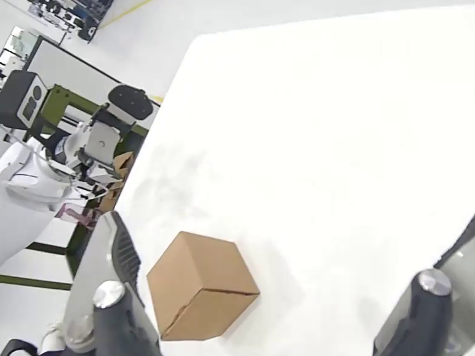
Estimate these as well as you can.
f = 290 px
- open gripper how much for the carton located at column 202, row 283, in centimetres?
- 11.4 centimetres
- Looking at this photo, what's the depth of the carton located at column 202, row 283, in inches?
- 11.0 inches
